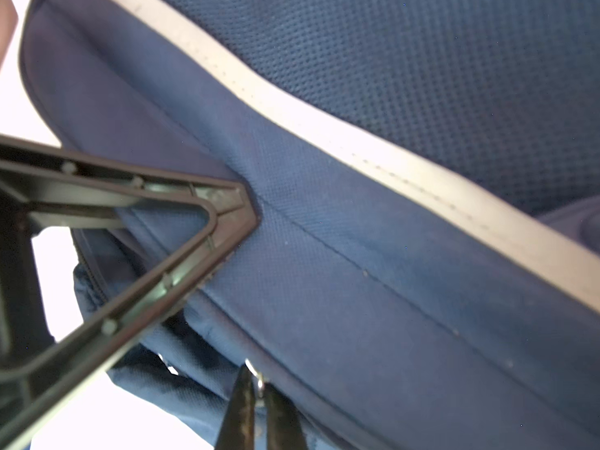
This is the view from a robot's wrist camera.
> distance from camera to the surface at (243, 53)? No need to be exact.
~3 in
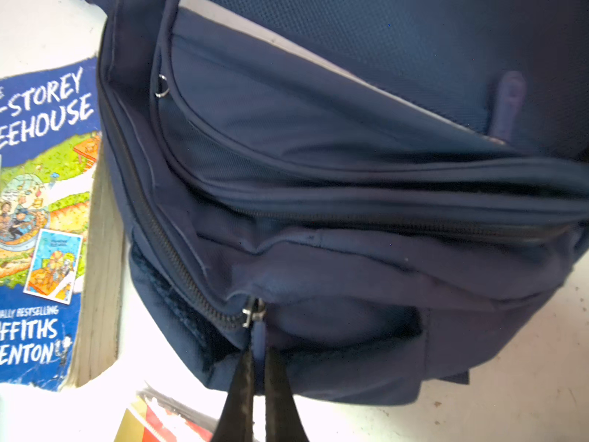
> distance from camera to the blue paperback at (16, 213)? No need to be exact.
~6 in
